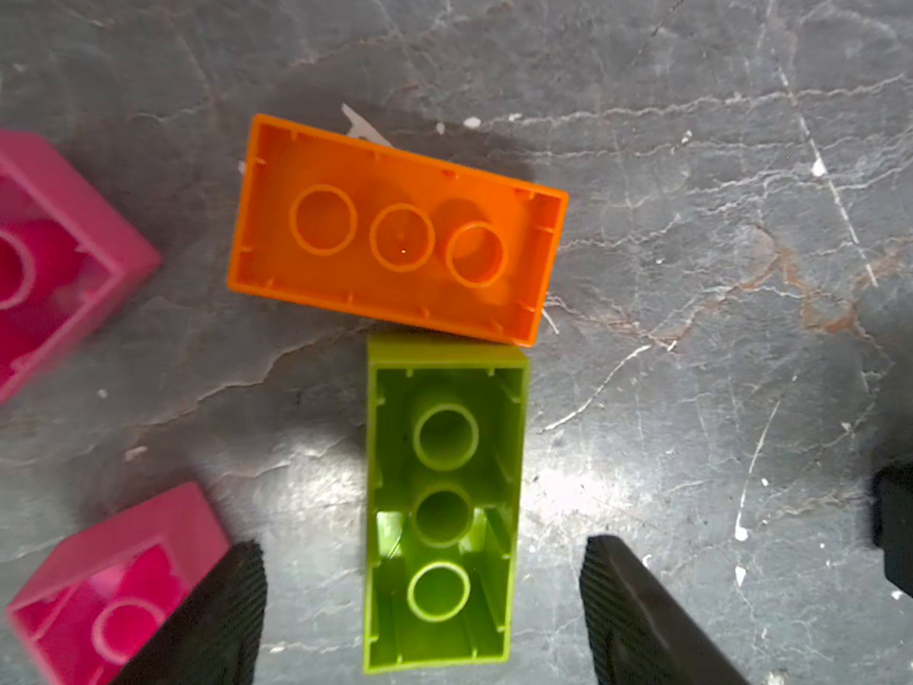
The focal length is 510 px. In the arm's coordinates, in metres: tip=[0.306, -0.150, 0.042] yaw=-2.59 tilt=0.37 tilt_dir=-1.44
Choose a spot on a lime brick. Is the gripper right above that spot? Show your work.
Lime brick: at (440, 505)
Where the gripper would land: (418, 540)
Offset right in the picture ≈ 0.005 m
Offset up in the picture ≈ 0.006 m
Picture right, in the arm's axes = (cos(yaw), sin(yaw)) = (cos(-2.59), sin(-2.59)) = (-0.852, -0.524)
Picture up, in the arm's axes = (-sin(yaw), cos(yaw)) = (0.524, -0.852)
Move = offset right × picture right + offset up × picture up = 0.005 × (-0.852, -0.524) + 0.006 × (0.524, -0.852) = (-0.001, -0.008) m
New position = tip + move = (0.306, -0.150) + (-0.001, -0.008) = (0.305, -0.158) m
Length of the move = √((-0.001)² + (-0.008)²) = 0.008 m
Lined up (within 0.02 m)? 0.008 < 0.02, so yes
